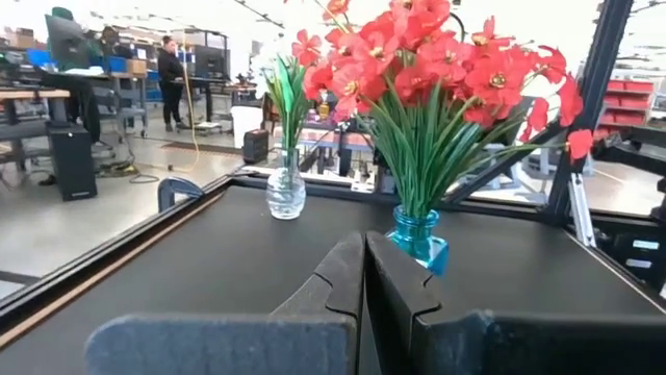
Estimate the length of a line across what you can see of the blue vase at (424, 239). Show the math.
True span: about 6.5 cm
Endpoints: (392, 229), (449, 247)
Span in the image = sqrt((449 - 392)^2 + (247 - 229)^2) = 60 px
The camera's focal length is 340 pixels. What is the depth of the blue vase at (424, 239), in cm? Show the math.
Depth = focal length * true span / span in the image = 340 * 6.5 / 60 = 36.8 cm
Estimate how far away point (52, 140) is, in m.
2.861
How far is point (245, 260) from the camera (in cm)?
49.1
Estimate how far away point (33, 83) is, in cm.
318.7
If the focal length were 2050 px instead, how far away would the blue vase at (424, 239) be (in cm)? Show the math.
Depth = focal length * true span / span in the image = 2050 * 6.5 / 60 = 222.1 cm
